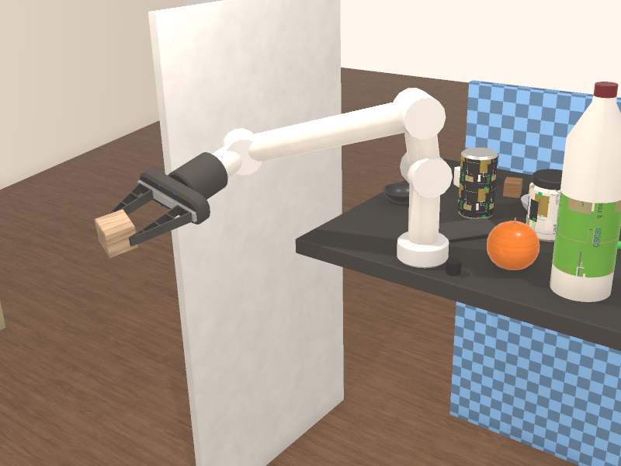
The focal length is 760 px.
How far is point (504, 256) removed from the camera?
1.18 meters

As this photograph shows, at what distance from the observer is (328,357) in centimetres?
211.9

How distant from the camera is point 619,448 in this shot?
6.129 ft

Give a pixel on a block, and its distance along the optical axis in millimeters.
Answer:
(512, 187), 1499 millimeters

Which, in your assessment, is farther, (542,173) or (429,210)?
(542,173)

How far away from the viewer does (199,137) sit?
1.52 metres

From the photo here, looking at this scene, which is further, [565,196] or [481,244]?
[481,244]

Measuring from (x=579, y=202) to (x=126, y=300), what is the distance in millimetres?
2101

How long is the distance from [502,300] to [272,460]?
3.542ft

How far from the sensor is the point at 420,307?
9.004 ft

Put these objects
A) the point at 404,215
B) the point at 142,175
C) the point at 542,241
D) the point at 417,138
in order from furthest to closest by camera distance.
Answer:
1. the point at 404,215
2. the point at 542,241
3. the point at 142,175
4. the point at 417,138

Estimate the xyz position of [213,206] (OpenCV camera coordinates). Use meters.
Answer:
(-0.206, -0.055, 1.599)

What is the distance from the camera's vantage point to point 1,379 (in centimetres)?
238.4

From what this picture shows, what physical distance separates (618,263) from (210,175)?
26.57 inches

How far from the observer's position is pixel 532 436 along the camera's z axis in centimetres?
201.5

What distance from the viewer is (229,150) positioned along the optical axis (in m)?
1.28

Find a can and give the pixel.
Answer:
[477,182]

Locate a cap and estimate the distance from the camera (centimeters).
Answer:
(453,266), 119.1 centimeters

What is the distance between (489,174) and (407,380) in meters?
1.10

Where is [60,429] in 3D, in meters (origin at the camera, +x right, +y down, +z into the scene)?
(-0.708, 0.557, 2.144)
